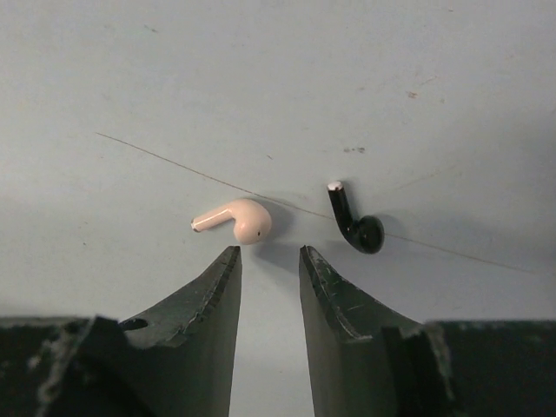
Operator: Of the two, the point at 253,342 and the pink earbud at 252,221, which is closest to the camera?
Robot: the pink earbud at 252,221
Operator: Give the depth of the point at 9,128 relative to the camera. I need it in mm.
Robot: 133 millimetres
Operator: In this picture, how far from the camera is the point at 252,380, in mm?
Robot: 200 millimetres
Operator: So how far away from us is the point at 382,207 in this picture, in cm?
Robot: 15.0 centimetres
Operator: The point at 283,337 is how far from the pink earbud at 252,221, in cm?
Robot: 7.3 centimetres
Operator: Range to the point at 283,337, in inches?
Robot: 7.3 inches
